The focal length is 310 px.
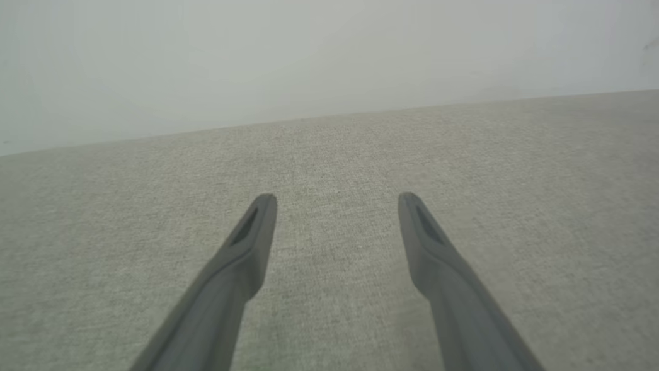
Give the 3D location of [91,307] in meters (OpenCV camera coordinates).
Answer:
(-0.103, 0.053, 0.138)

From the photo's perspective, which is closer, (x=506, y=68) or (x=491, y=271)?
(x=491, y=271)

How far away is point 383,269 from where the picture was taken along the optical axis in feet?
0.470

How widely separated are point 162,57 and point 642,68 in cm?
84.6

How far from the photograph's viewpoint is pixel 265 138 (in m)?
0.278

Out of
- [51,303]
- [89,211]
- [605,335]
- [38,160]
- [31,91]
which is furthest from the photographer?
[31,91]

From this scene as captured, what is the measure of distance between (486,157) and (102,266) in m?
0.244

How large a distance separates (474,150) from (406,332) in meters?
0.162

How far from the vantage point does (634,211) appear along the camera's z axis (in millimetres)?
163

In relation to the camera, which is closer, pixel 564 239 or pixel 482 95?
pixel 564 239

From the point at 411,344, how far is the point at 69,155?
12.49 inches

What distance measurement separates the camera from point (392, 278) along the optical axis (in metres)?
0.139

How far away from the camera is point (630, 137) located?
23.8 centimetres

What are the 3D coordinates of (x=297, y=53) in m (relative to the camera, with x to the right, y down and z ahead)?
(-0.045, -0.194, 0.454)

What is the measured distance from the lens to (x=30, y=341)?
0.127 metres

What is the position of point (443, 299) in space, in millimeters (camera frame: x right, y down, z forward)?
(26, 26, 68)

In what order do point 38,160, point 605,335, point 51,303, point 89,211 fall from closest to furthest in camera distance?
1. point 605,335
2. point 51,303
3. point 89,211
4. point 38,160

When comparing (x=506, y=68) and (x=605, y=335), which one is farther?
(x=506, y=68)

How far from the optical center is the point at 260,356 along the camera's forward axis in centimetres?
11.6

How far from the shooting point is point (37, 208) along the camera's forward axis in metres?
0.205

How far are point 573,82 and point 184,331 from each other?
2.323 feet

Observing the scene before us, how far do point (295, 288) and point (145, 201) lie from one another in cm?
12.4

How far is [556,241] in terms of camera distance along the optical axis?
5.88 inches
